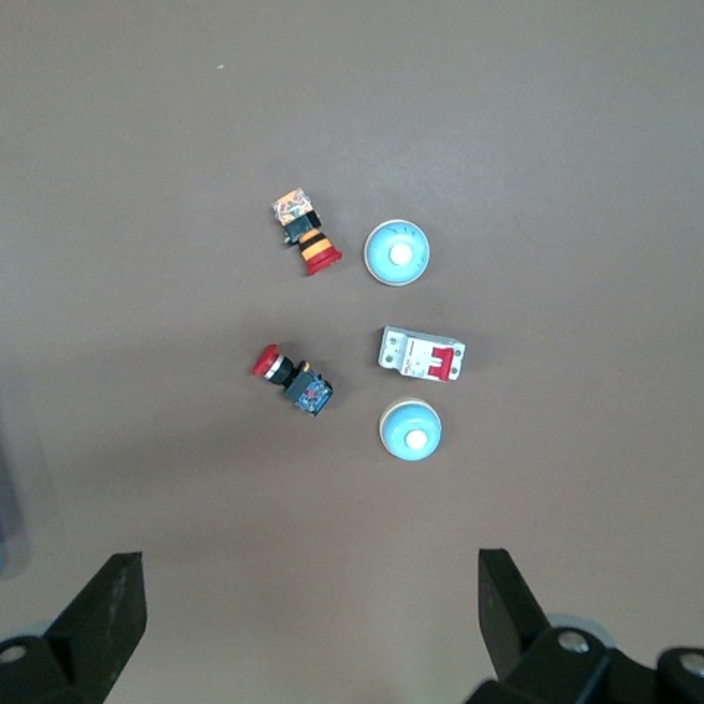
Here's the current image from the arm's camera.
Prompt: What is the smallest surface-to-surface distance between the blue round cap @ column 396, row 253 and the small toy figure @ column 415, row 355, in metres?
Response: 0.04 m.

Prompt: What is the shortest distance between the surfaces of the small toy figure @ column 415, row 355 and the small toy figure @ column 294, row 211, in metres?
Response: 0.08 m.

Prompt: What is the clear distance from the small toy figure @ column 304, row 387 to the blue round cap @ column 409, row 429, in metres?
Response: 0.06 m.

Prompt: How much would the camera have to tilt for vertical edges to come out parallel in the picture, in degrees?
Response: 79°.

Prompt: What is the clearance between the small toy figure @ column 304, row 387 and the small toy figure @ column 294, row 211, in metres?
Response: 0.08 m.

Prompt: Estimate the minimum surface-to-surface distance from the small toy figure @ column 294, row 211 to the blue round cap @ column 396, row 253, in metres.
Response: 0.02 m.

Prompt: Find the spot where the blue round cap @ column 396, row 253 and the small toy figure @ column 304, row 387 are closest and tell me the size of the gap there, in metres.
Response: 0.11 m.

